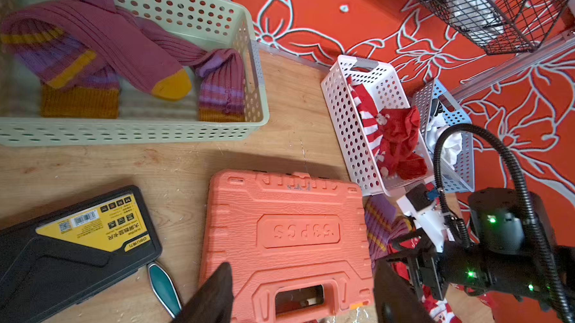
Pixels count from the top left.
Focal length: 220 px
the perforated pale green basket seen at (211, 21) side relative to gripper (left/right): Left
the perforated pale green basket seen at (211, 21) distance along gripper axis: 36.8 centimeters
